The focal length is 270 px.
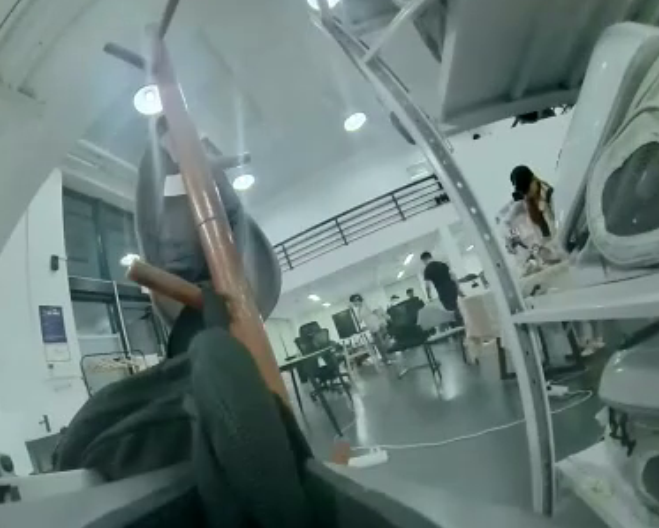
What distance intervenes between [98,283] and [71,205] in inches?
44.99

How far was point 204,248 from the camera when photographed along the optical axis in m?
0.23

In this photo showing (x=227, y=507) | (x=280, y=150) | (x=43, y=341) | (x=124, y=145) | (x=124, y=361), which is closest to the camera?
(x=227, y=507)

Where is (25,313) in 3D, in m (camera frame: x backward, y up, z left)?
(-1.289, -0.229, 2.398)

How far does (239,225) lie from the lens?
0.856 ft

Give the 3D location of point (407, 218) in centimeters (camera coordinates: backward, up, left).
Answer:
(-429.4, 72.4, -119.9)

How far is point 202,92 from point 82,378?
3.43 metres

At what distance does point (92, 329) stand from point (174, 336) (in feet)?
10.27

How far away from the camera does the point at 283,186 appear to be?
475.4 centimetres

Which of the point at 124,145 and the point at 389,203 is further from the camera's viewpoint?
the point at 389,203

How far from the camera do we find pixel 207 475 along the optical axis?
0.06 m

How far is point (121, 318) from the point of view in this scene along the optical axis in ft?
8.03

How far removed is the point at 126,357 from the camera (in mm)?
2232

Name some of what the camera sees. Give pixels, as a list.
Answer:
- thick dark padded strap [230, 414]

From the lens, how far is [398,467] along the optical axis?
1064 mm

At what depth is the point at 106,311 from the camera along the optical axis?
2373 mm

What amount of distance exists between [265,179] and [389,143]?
2.12m

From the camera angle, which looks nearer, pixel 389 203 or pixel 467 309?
pixel 467 309
